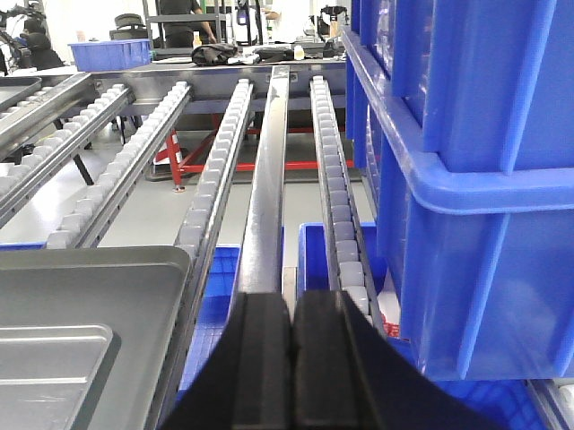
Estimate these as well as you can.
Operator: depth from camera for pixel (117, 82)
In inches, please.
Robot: 42.4 in
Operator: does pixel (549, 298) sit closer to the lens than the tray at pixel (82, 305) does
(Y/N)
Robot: Y
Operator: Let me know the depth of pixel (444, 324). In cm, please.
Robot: 28.6 cm
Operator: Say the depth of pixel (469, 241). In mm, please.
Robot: 254 mm
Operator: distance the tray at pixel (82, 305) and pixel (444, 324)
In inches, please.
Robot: 11.7 in
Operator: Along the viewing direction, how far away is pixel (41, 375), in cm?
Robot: 32.9 cm
